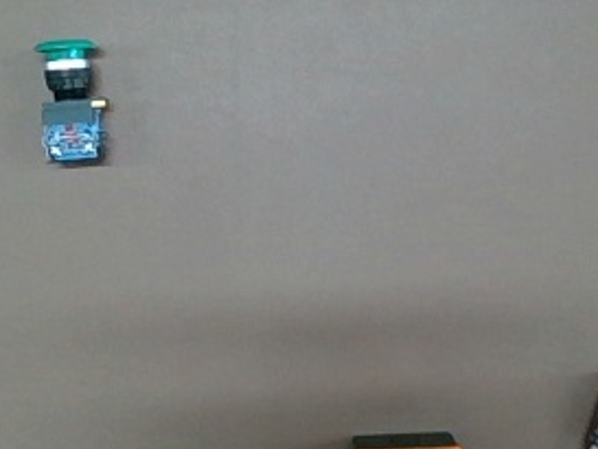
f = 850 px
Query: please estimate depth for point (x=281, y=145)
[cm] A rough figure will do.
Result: Roughly 58 cm.
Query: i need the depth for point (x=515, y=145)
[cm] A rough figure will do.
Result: Roughly 58 cm.
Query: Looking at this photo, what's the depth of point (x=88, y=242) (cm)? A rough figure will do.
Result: Roughly 59 cm.
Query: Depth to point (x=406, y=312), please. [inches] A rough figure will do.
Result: Roughly 23 in.
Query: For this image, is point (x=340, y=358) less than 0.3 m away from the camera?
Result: No.
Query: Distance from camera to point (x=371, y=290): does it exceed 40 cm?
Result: Yes.
